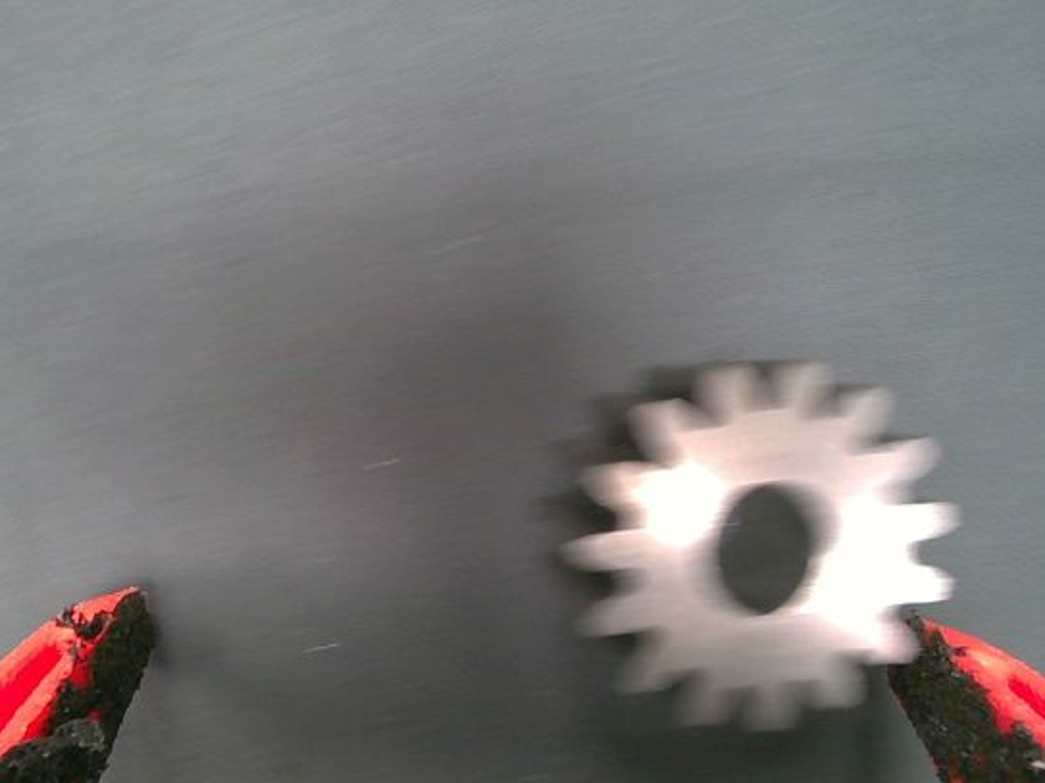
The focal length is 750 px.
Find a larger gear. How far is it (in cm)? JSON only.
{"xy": [801, 441], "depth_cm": 8.2}
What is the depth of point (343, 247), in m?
0.099
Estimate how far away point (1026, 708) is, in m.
0.077
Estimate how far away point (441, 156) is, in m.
0.099
